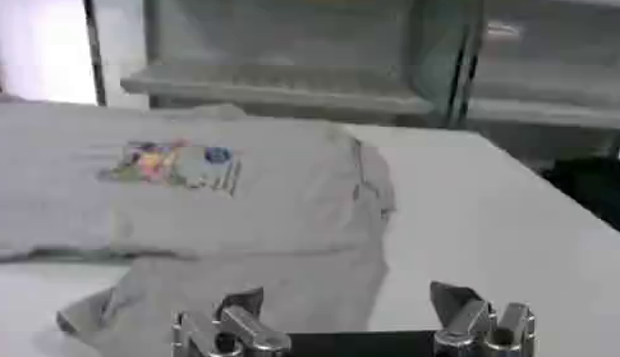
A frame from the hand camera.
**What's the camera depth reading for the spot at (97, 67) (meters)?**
1.11

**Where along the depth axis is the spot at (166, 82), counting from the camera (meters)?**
1.24

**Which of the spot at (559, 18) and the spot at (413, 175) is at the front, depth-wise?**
spot at (413, 175)

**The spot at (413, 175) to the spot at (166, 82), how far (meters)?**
0.91

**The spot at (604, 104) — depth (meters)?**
1.54

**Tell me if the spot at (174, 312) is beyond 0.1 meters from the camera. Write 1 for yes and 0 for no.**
1

